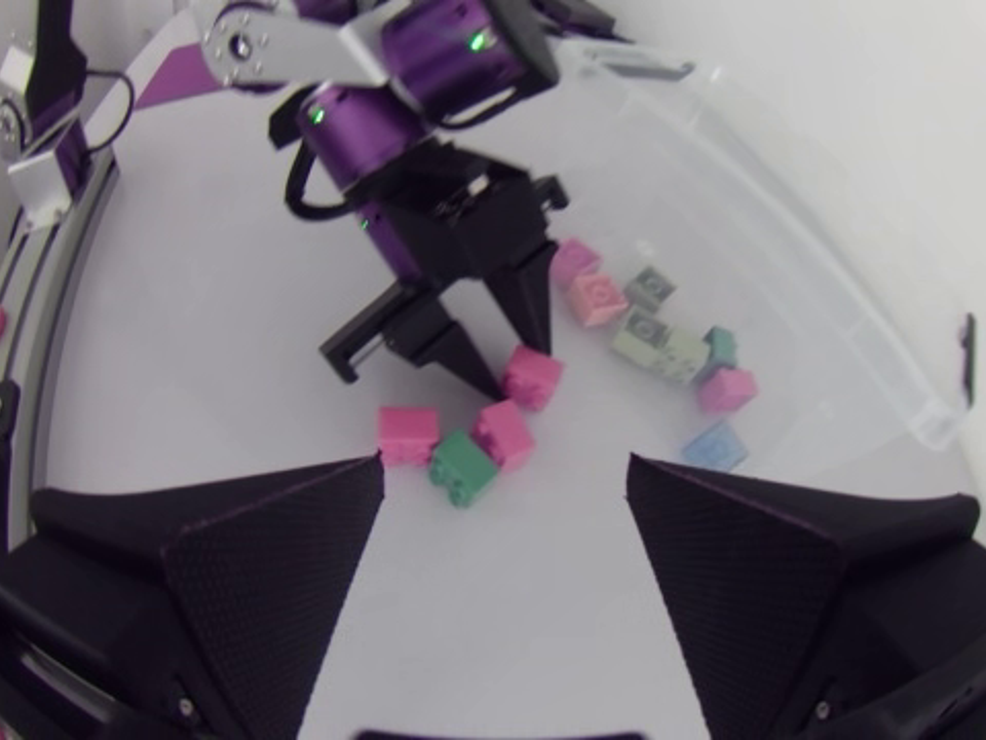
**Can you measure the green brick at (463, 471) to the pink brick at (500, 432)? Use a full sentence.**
Going straight from the green brick at (463, 471) to the pink brick at (500, 432) covers 30 mm.

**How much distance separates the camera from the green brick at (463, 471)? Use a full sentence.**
The z-distance from the camera to the green brick at (463, 471) is 228 mm.

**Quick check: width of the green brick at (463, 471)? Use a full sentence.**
The green brick at (463, 471) is approximately 33 mm in width.

